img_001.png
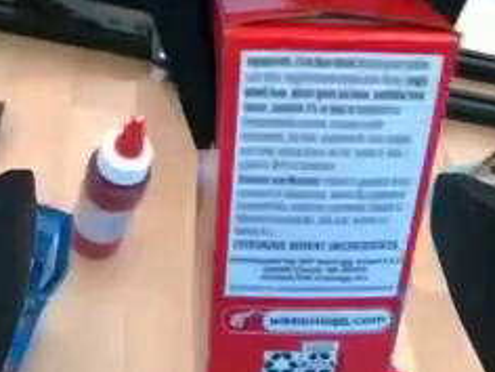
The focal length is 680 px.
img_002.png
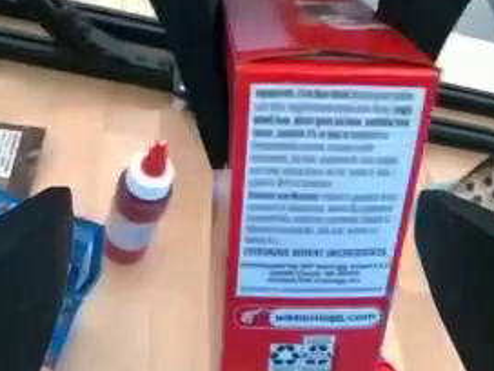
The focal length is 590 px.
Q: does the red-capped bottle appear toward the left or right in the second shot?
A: left
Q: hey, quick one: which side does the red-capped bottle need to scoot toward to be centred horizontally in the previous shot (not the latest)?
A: right
